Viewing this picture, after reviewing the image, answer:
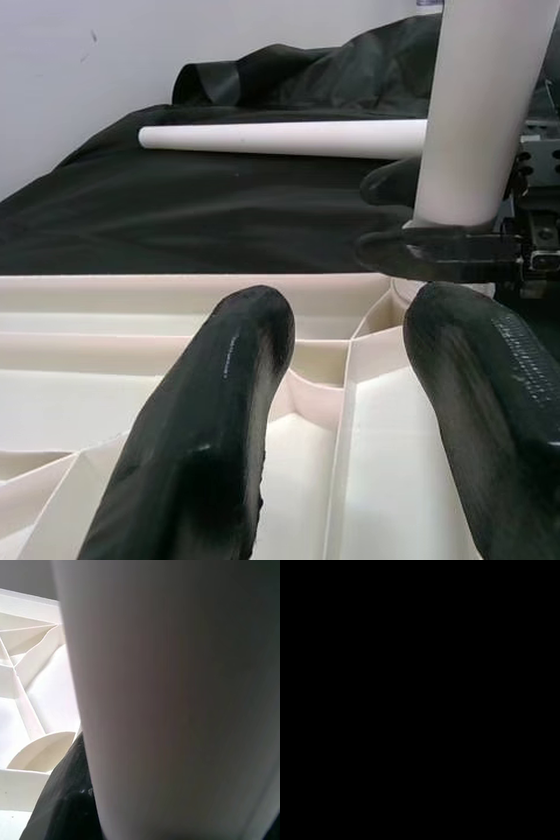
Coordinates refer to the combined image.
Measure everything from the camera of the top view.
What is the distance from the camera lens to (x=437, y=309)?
81 mm

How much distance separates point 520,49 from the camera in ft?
0.566

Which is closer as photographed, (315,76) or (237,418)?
(237,418)

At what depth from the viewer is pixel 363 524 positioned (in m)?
0.180

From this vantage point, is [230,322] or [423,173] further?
[423,173]

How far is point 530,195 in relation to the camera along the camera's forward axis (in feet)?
0.678

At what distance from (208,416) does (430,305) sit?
0.147 feet

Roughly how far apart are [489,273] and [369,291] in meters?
0.079

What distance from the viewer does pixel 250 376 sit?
0.069 m

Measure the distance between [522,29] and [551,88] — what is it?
0.097 feet

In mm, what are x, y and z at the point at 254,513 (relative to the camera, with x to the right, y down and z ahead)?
(-3, 33, 69)

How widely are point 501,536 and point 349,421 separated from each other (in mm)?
159

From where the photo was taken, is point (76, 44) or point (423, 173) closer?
point (423, 173)

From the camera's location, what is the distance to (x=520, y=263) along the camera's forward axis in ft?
0.691

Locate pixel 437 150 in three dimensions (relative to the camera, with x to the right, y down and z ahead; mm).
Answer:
(72, -59, 213)

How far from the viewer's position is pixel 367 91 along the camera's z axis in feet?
2.635

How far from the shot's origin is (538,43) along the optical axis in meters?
0.170
